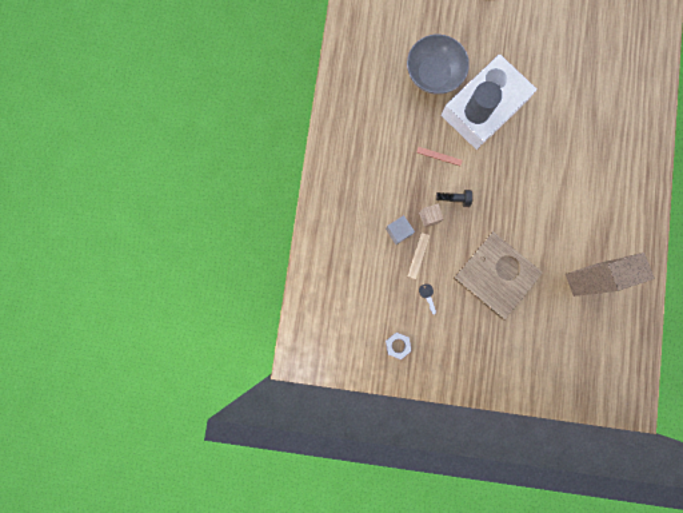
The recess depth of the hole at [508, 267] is 1.2 cm.
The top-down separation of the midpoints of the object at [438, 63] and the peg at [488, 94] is 11.1 cm.
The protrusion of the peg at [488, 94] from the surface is 6.9 cm.
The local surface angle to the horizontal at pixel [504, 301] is 0 deg.
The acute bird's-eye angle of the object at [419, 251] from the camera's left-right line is 72 deg.
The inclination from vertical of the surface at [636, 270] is 90 deg.
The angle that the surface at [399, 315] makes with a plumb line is 90 deg.
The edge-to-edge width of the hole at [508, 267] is 4.3 cm.
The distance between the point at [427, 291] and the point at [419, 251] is 7.1 cm.
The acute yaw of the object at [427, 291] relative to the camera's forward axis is 19 deg.
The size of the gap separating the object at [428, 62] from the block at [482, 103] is 1.0 cm.
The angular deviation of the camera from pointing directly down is 7 deg.
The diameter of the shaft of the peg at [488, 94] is 4.5 cm.
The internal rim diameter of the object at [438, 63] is 10.5 cm.
